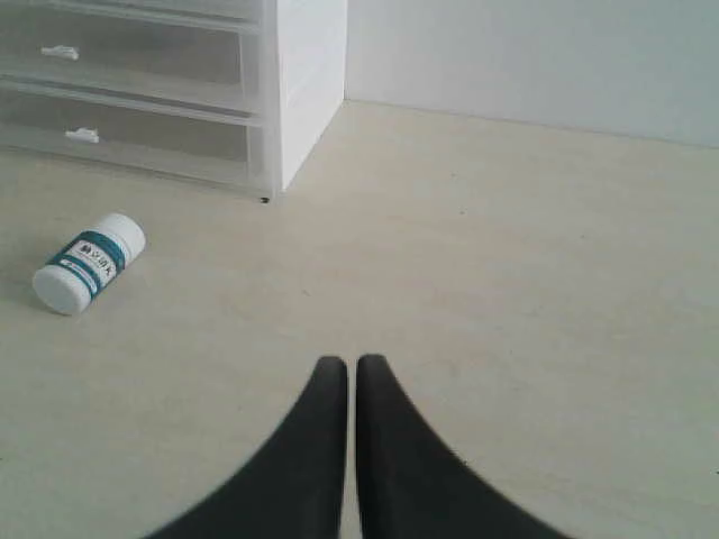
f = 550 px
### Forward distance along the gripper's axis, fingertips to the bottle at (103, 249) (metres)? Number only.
0.245

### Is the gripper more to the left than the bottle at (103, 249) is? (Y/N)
N

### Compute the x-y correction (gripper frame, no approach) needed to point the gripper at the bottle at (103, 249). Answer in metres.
left: 0.165 and down: 0.058

